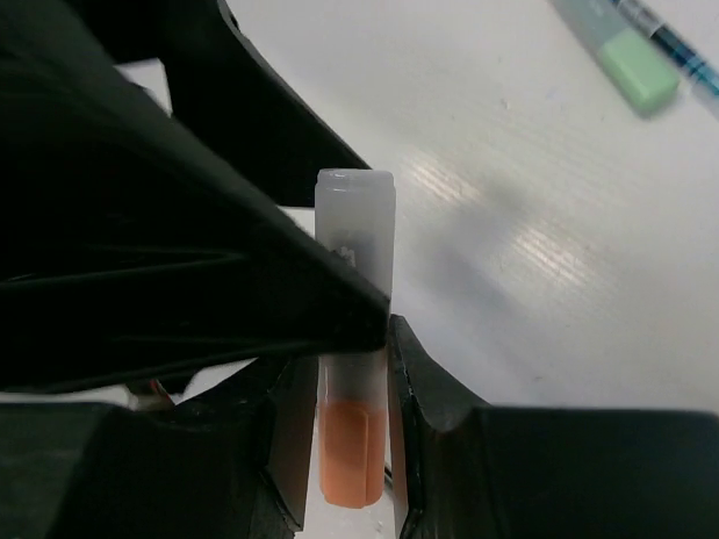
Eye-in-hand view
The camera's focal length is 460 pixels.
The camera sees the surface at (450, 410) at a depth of 0.07 m.
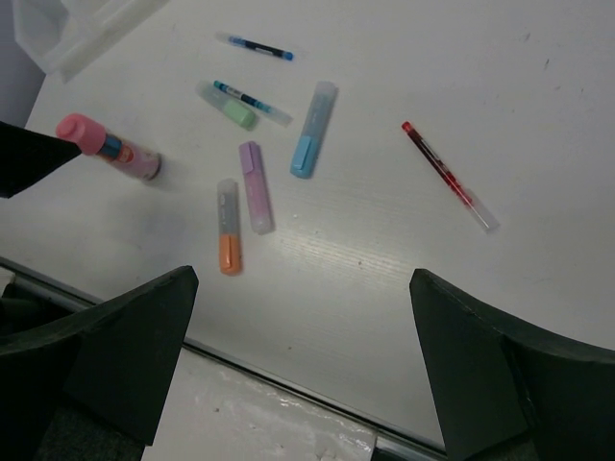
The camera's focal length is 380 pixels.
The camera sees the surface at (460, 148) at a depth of 0.37 m.
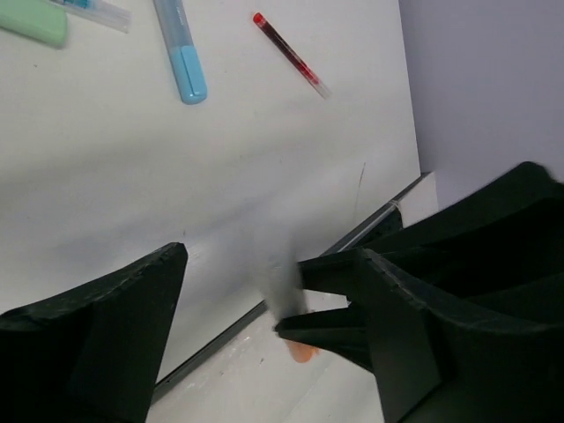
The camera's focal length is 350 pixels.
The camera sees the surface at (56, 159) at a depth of 0.23 m.
